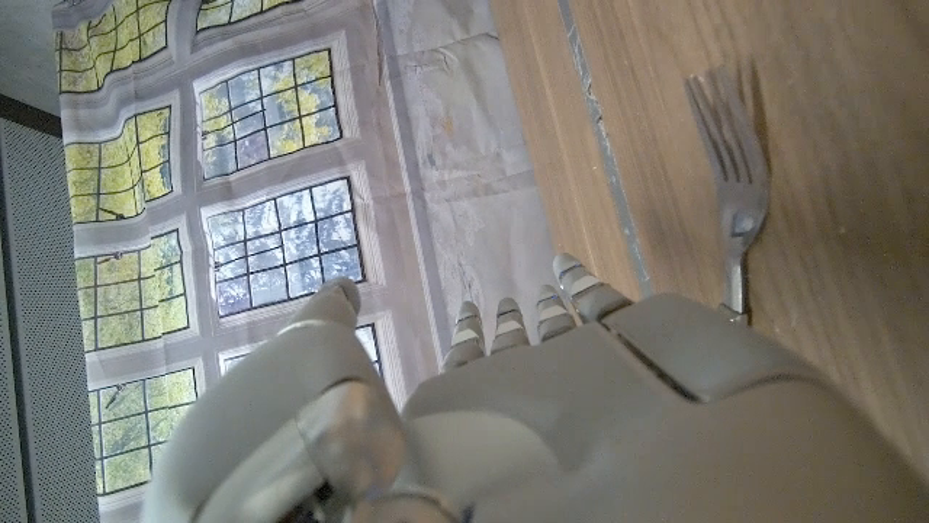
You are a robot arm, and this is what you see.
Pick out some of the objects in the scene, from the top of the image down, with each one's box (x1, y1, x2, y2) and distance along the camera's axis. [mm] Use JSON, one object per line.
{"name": "window print curtain", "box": [54, 0, 552, 519], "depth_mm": 576}
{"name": "silver metal fork", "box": [685, 67, 769, 324], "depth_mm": 128}

